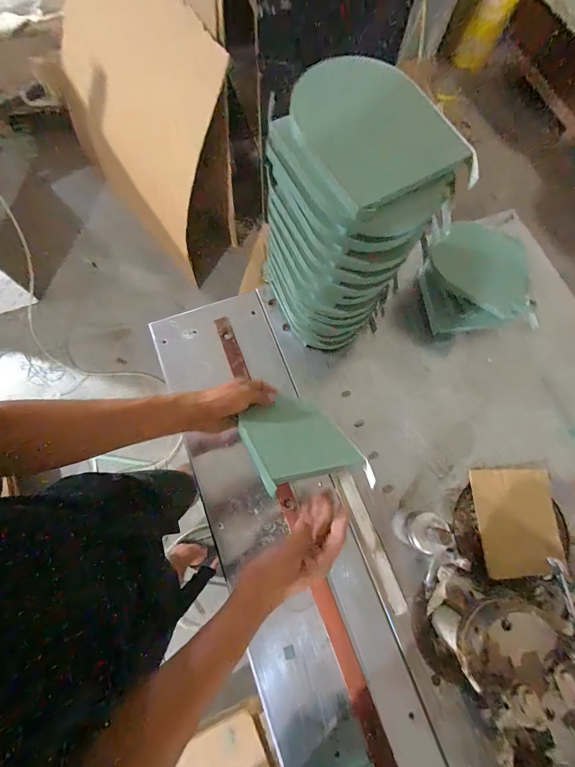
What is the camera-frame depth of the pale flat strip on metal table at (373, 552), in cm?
54.1
